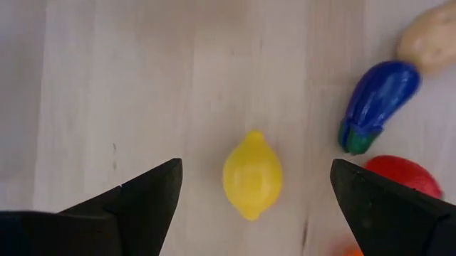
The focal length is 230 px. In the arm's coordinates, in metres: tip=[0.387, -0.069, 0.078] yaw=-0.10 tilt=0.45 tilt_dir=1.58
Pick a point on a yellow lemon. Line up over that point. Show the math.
Yellow lemon: at (251, 176)
Spot straight below the gripper: (249, 165)
Gap right in the picture ≈ 0.001 m
Gap up in the picture ≈ -0.007 m
Picture right, in the arm's axes = (cos(yaw), sin(yaw)) = (cos(-0.10), sin(-0.10)) = (0.995, -0.100)
Picture up, in the arm's axes = (-sin(yaw), cos(yaw)) = (0.100, 0.995)
Move = gap right × picture right + gap up × picture up = 0.001 × (0.995, -0.100) + (-0.007) × (0.100, 0.995) = (0.000, -0.007) m
Goal = tip + move = (0.387, -0.069) + (0.000, -0.007) = (0.387, -0.076) m
Length of the move = √(0.000² + (-0.007)²) = 0.007 m
Lined up before moving (within 0.02 m)? 0.007 < 0.02, so yes
